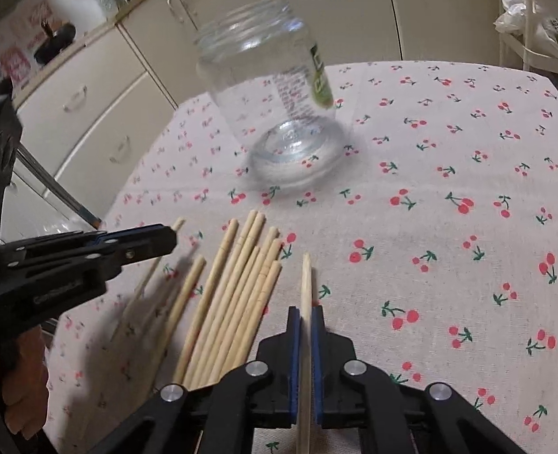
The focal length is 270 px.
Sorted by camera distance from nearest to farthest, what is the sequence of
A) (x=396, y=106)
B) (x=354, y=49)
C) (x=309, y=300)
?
(x=309, y=300), (x=396, y=106), (x=354, y=49)

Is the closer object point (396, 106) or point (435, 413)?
point (435, 413)

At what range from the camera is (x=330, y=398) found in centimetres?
6.2

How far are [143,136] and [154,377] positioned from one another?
1284 millimetres

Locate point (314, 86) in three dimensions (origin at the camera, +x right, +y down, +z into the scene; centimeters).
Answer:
(2.1, -9.2, 16.0)

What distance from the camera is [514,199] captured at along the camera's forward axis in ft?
0.39

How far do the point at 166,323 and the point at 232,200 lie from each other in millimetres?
104

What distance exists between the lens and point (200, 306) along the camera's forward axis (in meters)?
0.16

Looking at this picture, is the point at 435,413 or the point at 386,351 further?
the point at 386,351

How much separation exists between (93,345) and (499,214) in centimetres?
32.1

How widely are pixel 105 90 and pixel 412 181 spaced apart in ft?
4.25

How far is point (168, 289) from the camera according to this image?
0.18 meters

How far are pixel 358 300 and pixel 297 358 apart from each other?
60 millimetres

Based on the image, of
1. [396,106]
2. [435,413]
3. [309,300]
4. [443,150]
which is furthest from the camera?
[396,106]

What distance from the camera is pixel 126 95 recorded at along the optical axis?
3.338 ft

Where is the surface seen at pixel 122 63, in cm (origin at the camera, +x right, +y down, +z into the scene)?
(-75.1, -77.6, 95.1)

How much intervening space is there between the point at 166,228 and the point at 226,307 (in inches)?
2.58

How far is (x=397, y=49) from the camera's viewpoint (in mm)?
717

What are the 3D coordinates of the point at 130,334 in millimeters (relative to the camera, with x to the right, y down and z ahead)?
(-115, 78, 173)

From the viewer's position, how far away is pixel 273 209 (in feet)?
0.61

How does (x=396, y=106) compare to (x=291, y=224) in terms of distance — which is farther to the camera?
(x=396, y=106)

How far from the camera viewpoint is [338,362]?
77mm

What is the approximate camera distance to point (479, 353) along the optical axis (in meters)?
0.09
